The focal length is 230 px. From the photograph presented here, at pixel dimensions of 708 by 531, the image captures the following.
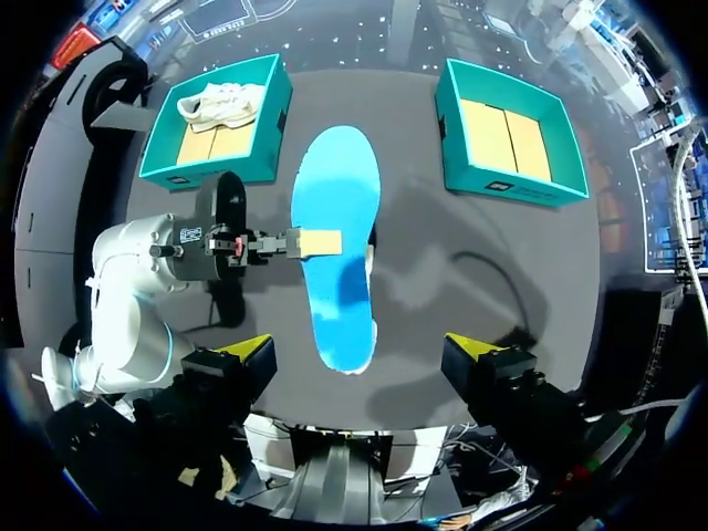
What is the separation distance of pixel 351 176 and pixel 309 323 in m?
0.368

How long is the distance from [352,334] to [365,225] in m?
0.109

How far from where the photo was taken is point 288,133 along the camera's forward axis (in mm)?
514

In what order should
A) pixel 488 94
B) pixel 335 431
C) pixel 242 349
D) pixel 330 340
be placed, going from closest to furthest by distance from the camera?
1. pixel 242 349
2. pixel 330 340
3. pixel 488 94
4. pixel 335 431

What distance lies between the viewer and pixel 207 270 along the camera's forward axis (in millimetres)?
189

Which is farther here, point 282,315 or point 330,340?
point 282,315

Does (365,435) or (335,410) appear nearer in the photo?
(335,410)

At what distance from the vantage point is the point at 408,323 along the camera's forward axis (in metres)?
0.490

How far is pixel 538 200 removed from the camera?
463 mm

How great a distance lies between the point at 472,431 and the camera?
3.907ft

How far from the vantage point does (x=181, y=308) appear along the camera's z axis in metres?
0.506

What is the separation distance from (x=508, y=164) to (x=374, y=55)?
0.500 metres

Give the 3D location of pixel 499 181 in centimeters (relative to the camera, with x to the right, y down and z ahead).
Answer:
(28.6, -14.9, 40.2)

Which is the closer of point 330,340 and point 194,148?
point 330,340

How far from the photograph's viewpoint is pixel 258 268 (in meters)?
0.504

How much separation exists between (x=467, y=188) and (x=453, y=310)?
27.5 centimetres

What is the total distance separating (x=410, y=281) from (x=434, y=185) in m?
0.224

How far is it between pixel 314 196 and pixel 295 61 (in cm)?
63.6

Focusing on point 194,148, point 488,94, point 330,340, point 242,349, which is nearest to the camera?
point 242,349

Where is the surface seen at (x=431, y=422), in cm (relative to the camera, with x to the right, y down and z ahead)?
(18.8, 43.3, 47.4)

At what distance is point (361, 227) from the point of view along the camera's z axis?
0.739 feet

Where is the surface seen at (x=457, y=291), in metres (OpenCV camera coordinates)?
(0.219, 0.081, 0.489)

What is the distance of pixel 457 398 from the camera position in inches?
18.75
